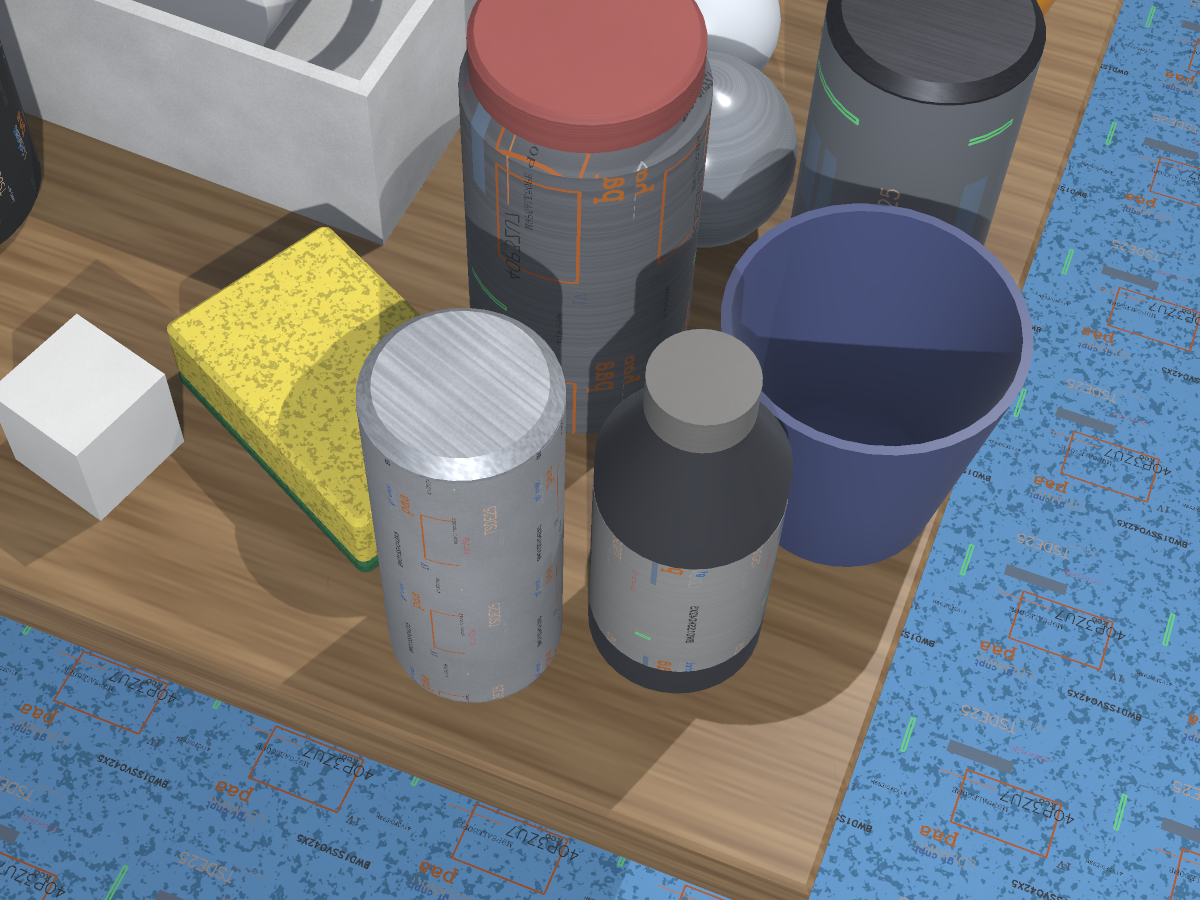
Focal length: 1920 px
In terms of distance to the camera, which is greater: the bottle at (687, 516) or the cup at (876, 367)? The cup.
Which one is less deep in the scene, the spot at (955, 819) or the spot at (816, 830)? The spot at (816, 830).
What's the range from the camera to the can at (467, 498)? Measure in centimeters. 47.8 centimetres.
What's the camera's distance to the jar at (586, 179)? Measure in centimeters. 52.2 centimetres.
Is the spot at (623, 822) farther from the camera than the spot at (346, 851)? Answer yes or no. No.
If I'm looking through this camera, how far away is the spot at (879, 456)? Measure in centimeters. 53.1 centimetres.
